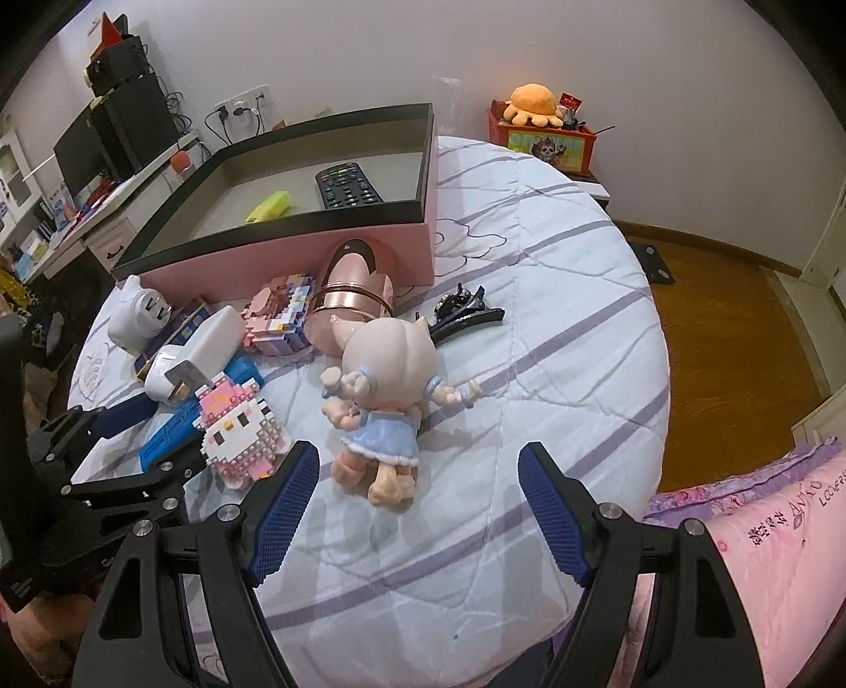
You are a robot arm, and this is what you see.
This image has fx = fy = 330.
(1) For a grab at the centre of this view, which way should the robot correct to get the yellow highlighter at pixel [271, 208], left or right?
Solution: left
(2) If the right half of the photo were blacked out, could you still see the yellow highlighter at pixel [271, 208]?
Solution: yes
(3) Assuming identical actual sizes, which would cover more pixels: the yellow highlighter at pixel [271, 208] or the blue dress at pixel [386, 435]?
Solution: the blue dress
